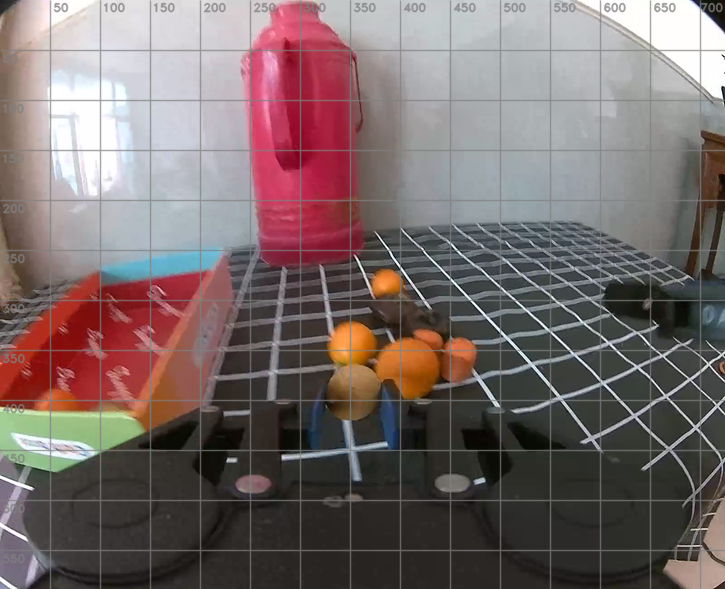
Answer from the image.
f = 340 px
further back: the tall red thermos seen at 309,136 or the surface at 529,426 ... The tall red thermos seen at 309,136
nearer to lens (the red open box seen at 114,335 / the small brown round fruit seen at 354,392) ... The small brown round fruit
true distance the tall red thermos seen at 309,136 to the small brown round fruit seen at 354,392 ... 12.6 in
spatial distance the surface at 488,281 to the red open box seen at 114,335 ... 16.4 in
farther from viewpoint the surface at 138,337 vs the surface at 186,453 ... The surface at 138,337
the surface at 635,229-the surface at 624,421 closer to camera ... The surface at 624,421
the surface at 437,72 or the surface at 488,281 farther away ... The surface at 437,72
